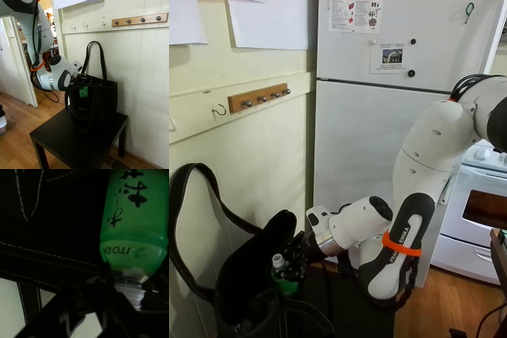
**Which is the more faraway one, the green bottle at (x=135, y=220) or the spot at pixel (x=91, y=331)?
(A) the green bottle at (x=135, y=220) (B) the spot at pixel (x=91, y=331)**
(B) the spot at pixel (x=91, y=331)

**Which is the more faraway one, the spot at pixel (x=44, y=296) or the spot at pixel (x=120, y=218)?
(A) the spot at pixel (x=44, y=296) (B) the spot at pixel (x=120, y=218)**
(A) the spot at pixel (x=44, y=296)

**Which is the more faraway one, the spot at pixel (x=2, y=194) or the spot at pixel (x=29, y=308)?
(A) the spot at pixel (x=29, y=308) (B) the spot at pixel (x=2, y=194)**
(A) the spot at pixel (x=29, y=308)

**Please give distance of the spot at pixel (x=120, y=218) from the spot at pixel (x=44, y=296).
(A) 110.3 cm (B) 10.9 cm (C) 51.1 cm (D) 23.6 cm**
(D) 23.6 cm

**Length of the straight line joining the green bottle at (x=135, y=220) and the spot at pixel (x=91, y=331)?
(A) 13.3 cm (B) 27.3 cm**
(B) 27.3 cm

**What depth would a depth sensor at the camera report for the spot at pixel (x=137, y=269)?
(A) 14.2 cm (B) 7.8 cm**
(A) 14.2 cm

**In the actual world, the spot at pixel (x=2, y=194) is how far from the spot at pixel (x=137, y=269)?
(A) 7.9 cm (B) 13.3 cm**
(B) 13.3 cm

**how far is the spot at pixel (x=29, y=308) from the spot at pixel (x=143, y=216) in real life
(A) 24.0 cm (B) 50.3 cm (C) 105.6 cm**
(A) 24.0 cm

